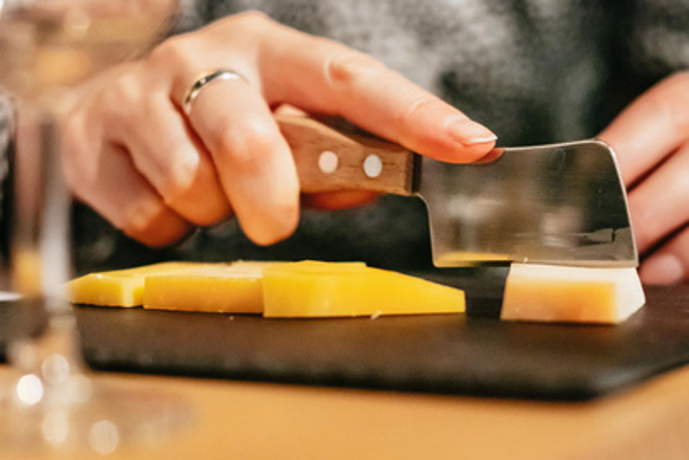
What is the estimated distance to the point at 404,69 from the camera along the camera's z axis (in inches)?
49.9

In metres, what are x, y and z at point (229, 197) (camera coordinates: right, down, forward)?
(-0.07, -0.02, 0.74)

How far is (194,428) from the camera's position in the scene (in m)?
0.40

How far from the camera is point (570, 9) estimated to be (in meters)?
1.34

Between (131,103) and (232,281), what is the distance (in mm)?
256

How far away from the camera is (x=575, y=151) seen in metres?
0.64

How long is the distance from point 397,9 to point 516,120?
18 centimetres

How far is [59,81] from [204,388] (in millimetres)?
141

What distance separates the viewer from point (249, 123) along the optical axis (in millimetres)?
717

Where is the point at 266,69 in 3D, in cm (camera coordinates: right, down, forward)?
(-5, -11, 83)

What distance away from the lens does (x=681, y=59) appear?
1.20 metres

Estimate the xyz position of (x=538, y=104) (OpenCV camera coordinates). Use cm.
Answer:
(22, -14, 132)

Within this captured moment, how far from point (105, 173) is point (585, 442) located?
0.58 m

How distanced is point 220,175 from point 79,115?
21 centimetres

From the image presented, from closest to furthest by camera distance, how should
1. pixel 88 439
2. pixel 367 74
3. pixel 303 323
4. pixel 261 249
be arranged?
pixel 88 439, pixel 303 323, pixel 367 74, pixel 261 249

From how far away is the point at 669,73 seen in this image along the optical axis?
1.22 m

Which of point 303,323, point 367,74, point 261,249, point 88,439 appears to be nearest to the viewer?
point 88,439

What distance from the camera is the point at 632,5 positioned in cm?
131

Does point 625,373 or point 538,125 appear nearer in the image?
point 625,373

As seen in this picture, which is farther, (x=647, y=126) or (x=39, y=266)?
(x=647, y=126)

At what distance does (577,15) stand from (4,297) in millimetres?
817

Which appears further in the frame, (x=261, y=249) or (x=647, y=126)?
(x=261, y=249)

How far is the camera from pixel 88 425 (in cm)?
38
